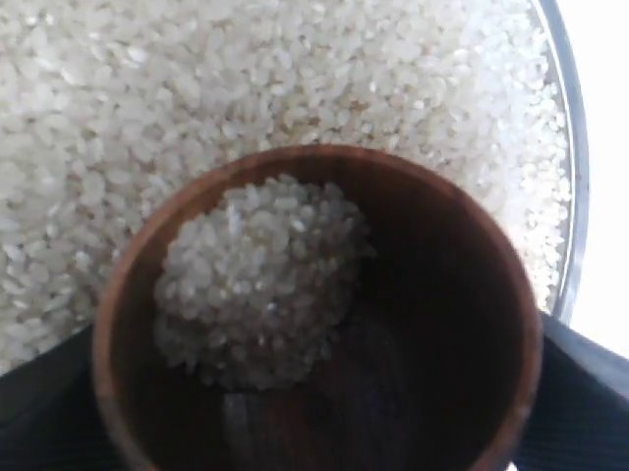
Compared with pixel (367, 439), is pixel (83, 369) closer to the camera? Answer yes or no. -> yes
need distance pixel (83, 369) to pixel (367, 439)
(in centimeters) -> approx. 6.8 centimeters
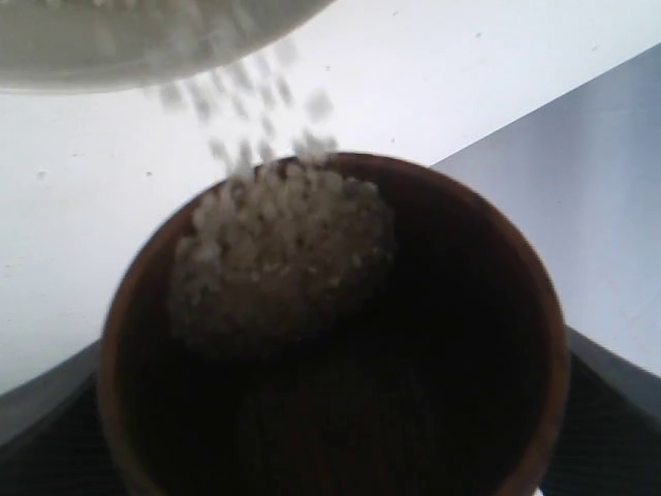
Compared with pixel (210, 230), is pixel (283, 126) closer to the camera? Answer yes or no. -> no
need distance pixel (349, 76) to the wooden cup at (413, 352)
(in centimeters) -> approx. 17.4 centimeters
